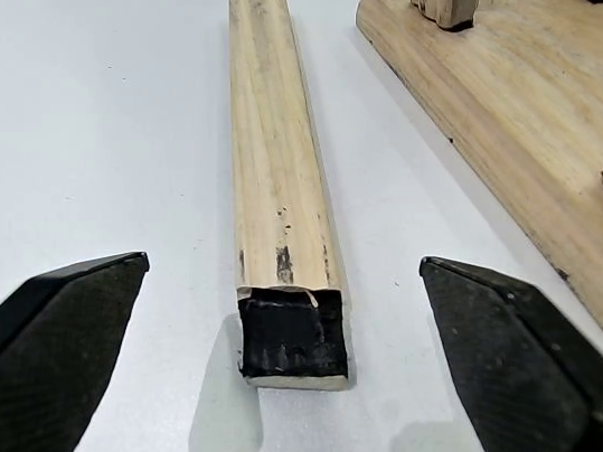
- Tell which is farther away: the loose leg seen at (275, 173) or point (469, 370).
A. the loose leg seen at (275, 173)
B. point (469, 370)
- A. the loose leg seen at (275, 173)
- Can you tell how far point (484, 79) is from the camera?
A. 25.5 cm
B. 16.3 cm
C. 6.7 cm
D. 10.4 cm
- B. 16.3 cm
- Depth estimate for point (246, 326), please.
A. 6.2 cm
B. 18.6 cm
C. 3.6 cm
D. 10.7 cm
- D. 10.7 cm
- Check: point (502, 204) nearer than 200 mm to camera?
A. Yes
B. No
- A. Yes
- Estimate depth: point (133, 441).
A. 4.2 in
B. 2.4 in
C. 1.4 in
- A. 4.2 in
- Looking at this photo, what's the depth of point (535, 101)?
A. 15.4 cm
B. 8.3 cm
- A. 15.4 cm
